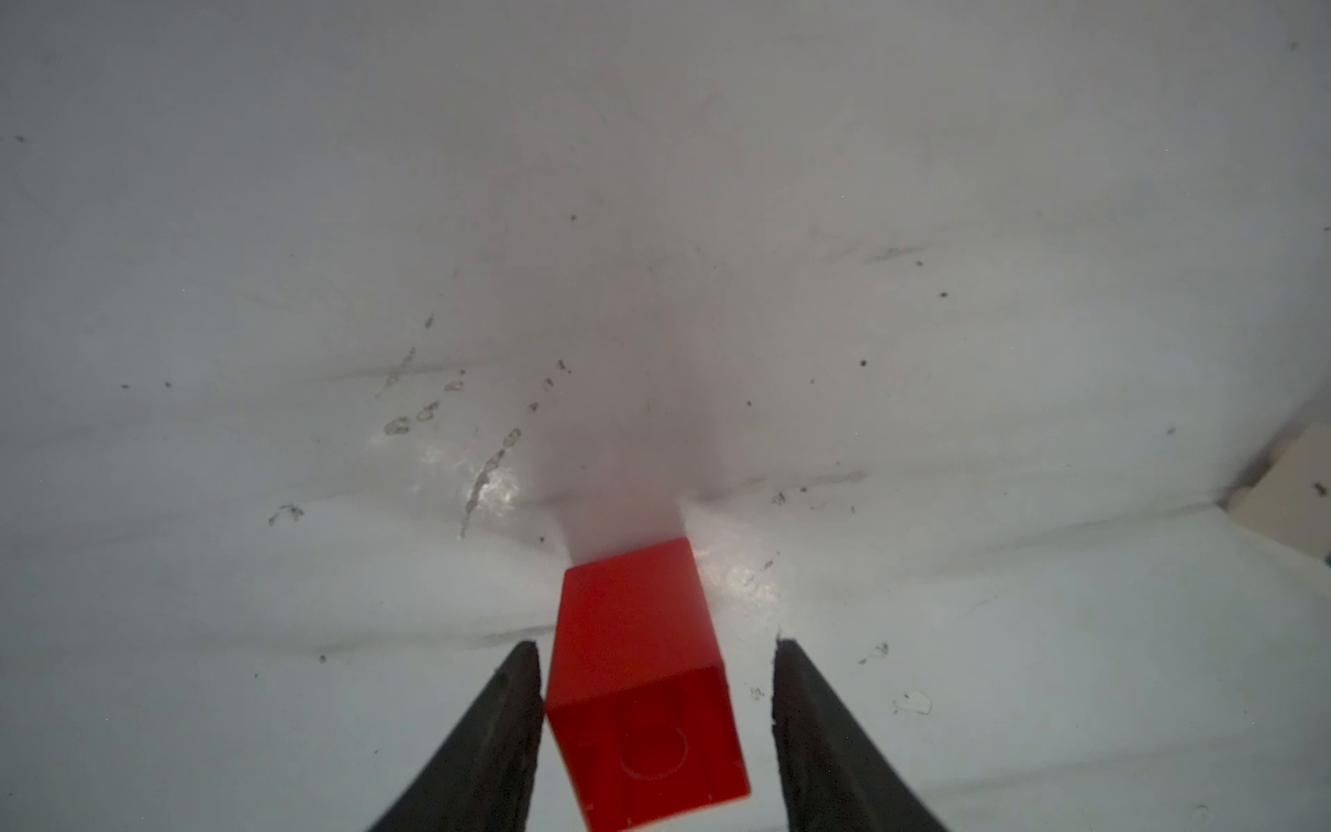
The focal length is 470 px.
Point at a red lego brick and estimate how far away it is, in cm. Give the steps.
Pixel: (640, 715)
Edges: (546, 712), (723, 664)
Apparent span = √((723 - 546)² + (712 - 664)²) = 183 px
Physical span ≈ 3.3 cm
Depth = focal length × physical span / apparent span = 470 × 3.3 / 183 = 8.5 cm
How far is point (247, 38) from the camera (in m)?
0.08
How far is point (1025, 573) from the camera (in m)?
0.13
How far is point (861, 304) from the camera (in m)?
0.11
